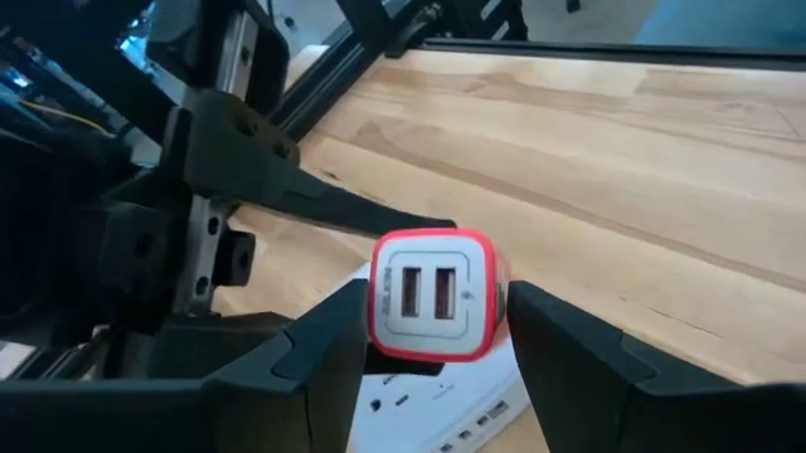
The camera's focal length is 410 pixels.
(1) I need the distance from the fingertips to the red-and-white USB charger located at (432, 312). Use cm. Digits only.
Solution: 1.3
